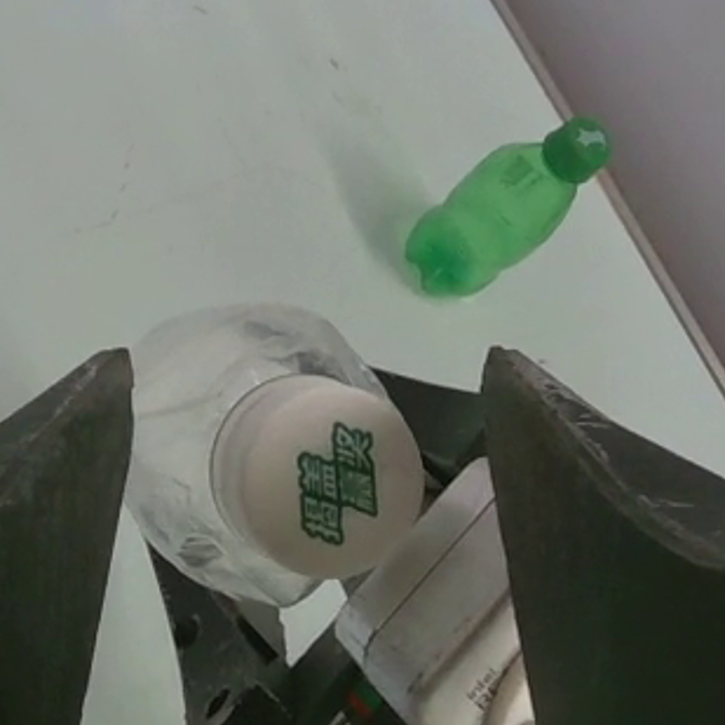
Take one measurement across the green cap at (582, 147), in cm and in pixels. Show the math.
Physical size ≈ 3.2 cm
Opposite edges: (550, 169), (603, 134)
Size in the image = √((603 − 550)² + (169 − 134)²) = 64 px
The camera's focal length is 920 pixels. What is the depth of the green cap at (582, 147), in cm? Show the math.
Depth = focal length × physical size / size in the image = 920 × 3.2 / 64 = 46.0 cm
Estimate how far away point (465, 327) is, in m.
0.594
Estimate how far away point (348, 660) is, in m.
0.194
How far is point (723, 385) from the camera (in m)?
0.692
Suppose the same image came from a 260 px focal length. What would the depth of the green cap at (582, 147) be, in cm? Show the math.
Depth = focal length × physical size / size in the image = 260 × 3.2 / 64 = 13.0 cm
